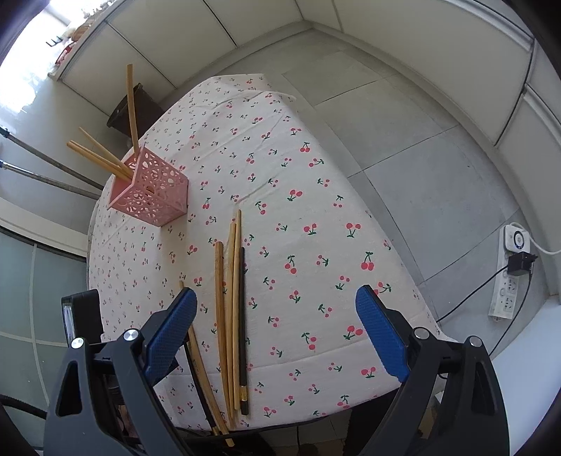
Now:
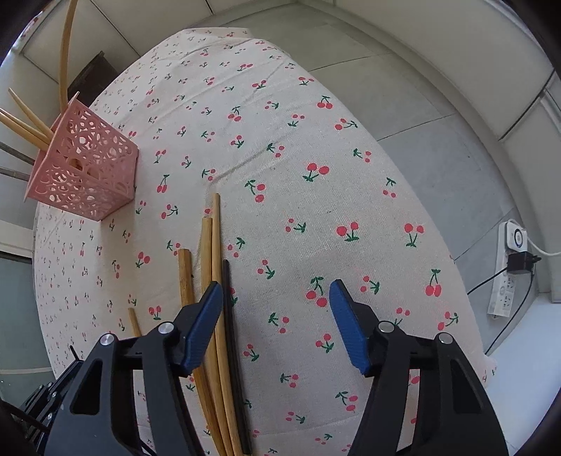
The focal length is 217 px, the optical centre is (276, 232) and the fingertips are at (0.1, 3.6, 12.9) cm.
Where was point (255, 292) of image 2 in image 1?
[257, 265]
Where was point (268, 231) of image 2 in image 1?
[267, 230]
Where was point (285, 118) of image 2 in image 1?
[280, 161]
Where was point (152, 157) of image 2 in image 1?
[198, 185]
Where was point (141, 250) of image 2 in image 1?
[191, 244]
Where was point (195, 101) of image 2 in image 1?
[225, 147]
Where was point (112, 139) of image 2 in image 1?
[170, 173]
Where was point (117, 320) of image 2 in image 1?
[169, 291]
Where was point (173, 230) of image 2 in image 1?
[213, 231]
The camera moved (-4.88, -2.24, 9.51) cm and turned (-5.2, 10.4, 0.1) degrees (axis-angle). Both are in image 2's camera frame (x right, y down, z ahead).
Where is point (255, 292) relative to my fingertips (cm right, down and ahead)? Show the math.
In image 1: (257, 265)
Lens distortion: small
With the camera's turn undone = (257, 265) rotated by (5.2, -10.4, -0.1) degrees = (217, 246)
Parallax in y = 246 - 292 = -46 px
Pixels from centre = 246 - 232 = 14 px
Depth = (focal length * move down - pixels from centre * move ahead) / parallax = (217 * (-2.24) - 14 * 9.51) / (-46) = (-486.08 - 133.14) / (-46) = -619.22 / (-46) = 13.5 cm
Right of the camera ≈ -1.3 cm
Down from the camera ≈ 3.9 cm
From the fingertips = (right, down, depth) - fingertips = (-1.3, 3.9, 13.5) - (0.1, 3.6, 12.9) = (-1.4, 0.3, 0.6) cm
Between the fingers? yes
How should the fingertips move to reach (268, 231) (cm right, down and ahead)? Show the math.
In image 1: (267, 230)
Lens distortion: small
With the camera's turn undone = (267, 230) rotated by (5.2, -10.4, -0.1) degrees = (227, 210)
Parallax in x = 227 - 268 = -41 px
Pixels from centre = 227 - 276 = -49 px
Depth = (focal length * move right - pixels from centre * move ahead) / parallax = (217 * (-4.88) - (-49) * 9.51) / (-41) = (-1058.96 - (-465.99)) / (-41) = -592.97 / (-41) = 14.5 cm
Right of the camera = (x - centre x) * depth / focal length = (268 - 276) * 14.5 / 217 = -0.5 cm
Down from the camera = (y - centre y) * depth / focal length = (231 - 232) * 14.5 / 217 = -0.1 cm
From the fingertips = (right, down, depth) - fingertips = (-0.5, -0.1, 14.5) - (0.1, 3.6, 12.9) = (-0.6, -3.7, 1.6) cm
Between the fingers? no
